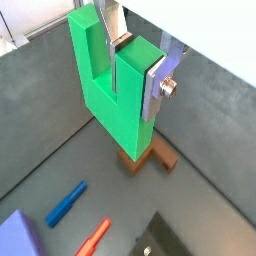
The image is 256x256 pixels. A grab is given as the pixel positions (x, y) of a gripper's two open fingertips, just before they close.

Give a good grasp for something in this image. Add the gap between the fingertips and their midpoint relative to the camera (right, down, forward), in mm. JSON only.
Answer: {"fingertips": [[64, 195], [73, 213]], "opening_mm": 40, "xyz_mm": [-130, 130, 360]}

